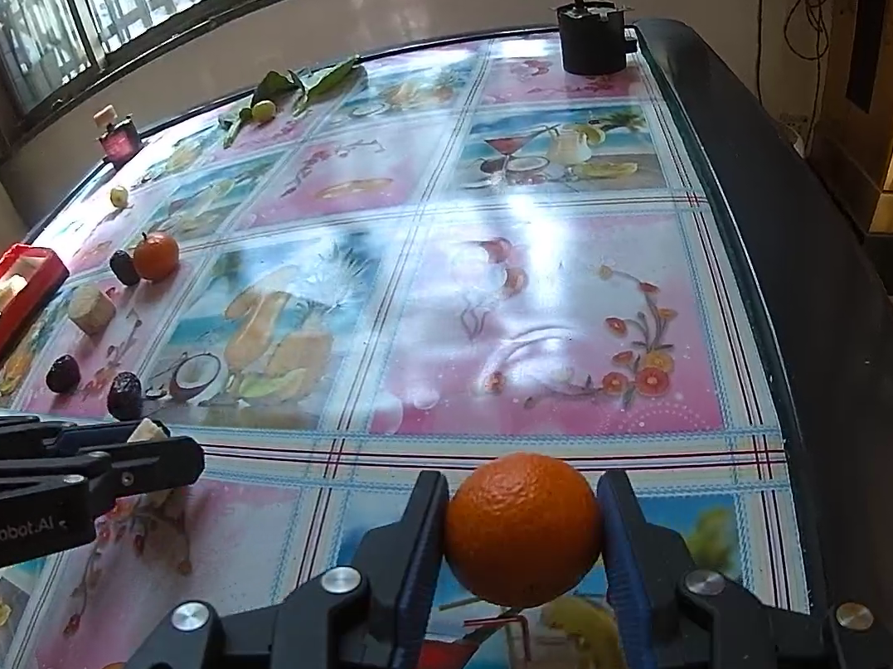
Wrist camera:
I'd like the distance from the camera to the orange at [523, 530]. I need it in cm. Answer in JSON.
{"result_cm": 9.6}

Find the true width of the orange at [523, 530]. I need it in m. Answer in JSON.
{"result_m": 0.034}

